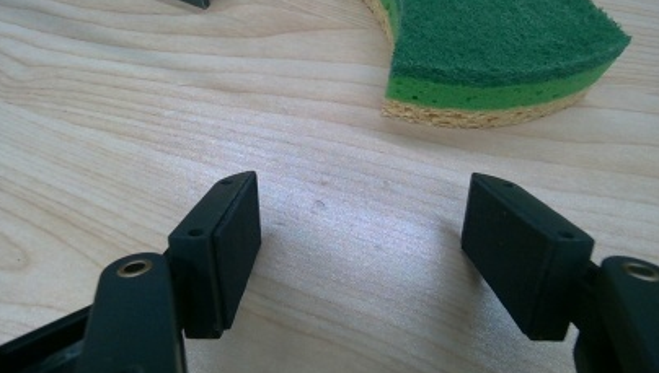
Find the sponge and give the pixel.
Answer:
(496,46)

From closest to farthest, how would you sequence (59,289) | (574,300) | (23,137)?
(574,300)
(59,289)
(23,137)

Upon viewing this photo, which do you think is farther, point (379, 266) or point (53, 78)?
point (53, 78)

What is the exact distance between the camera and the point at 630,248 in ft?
0.34

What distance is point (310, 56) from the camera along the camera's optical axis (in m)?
0.14

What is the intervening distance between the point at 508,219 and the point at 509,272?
0.46 inches

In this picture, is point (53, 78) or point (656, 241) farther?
point (53, 78)

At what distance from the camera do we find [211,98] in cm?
13.5

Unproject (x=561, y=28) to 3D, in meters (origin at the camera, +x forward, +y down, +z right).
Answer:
(0.111, -0.050, 0.074)

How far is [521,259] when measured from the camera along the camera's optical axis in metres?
0.07

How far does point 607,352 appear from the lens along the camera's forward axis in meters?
0.06

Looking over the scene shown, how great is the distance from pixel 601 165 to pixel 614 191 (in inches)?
0.40

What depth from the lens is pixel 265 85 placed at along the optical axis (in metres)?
0.14

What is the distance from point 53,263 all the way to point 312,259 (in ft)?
0.25

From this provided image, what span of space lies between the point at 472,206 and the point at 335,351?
0.05m

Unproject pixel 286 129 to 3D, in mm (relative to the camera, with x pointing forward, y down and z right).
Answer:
(127, -20, -15)

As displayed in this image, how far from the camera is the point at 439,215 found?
110 millimetres

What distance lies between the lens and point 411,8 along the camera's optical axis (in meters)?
0.12
